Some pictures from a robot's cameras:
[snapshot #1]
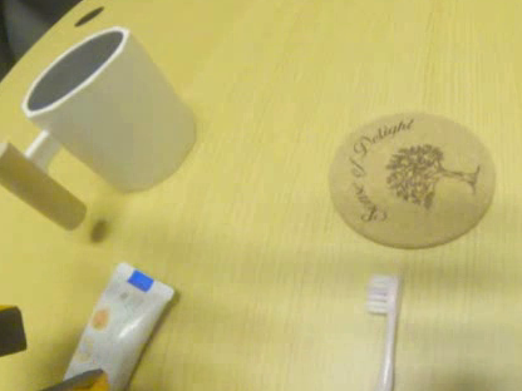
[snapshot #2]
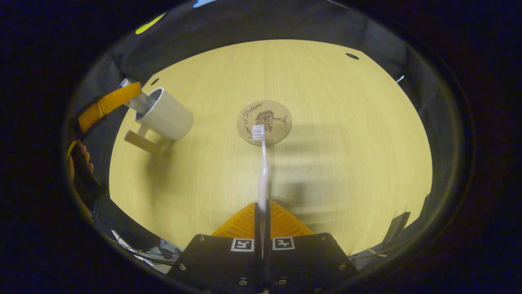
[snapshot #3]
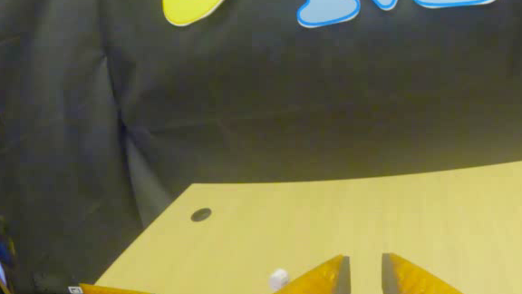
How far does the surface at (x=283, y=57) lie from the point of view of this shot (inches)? ~21.7 in.
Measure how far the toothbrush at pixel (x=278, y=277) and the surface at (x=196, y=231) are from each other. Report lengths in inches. ~10.9 in.
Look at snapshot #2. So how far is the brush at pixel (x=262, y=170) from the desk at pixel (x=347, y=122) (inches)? ~6.9 in.
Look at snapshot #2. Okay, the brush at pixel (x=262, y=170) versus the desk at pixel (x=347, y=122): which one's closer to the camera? The brush.
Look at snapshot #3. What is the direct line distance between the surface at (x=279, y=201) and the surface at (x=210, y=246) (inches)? ~7.5 in.
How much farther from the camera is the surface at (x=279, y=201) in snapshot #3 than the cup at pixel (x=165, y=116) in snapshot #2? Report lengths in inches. 18.3 in.
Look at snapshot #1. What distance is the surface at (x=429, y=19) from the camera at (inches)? ~11.8 in.
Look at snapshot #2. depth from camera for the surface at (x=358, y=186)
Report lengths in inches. ~6.1 in.
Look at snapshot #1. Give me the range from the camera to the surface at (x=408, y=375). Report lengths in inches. ~6.3 in.
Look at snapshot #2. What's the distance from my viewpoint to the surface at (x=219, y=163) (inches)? ~8.0 in.
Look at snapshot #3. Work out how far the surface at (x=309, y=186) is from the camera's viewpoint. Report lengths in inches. ~26.0 in.
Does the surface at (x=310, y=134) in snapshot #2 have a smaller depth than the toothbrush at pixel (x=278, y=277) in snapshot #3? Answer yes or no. Yes.
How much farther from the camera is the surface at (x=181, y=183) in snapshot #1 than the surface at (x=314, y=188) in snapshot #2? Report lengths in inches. 4.2 in.
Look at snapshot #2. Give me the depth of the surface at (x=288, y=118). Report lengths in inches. ~8.2 in.
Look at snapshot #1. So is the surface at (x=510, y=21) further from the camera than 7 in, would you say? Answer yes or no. Yes.
